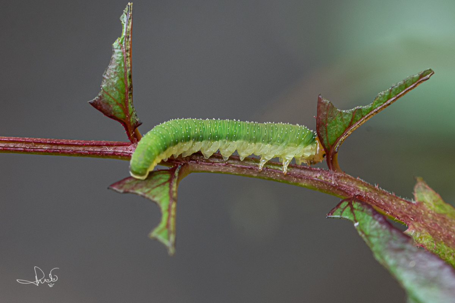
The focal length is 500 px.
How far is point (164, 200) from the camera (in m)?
0.041
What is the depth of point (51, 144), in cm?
4.9
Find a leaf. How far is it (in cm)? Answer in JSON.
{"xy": [120, 82], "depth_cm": 4.7}
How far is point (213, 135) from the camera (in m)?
0.054
